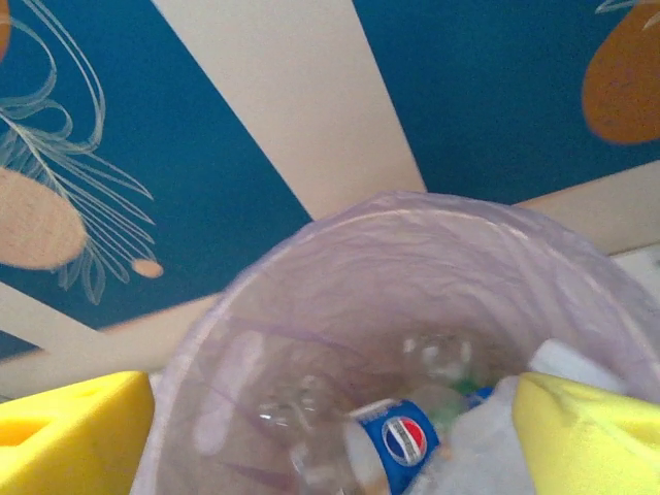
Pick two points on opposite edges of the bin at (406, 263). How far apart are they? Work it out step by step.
Physical size ≈ 26.9 cm
Edges: (158, 389), (622, 272)
Size in the image = √((622 - 158)² + (389 - 272)²) = 479 px
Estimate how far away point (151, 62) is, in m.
0.305
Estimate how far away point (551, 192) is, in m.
0.414
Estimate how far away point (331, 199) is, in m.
0.418
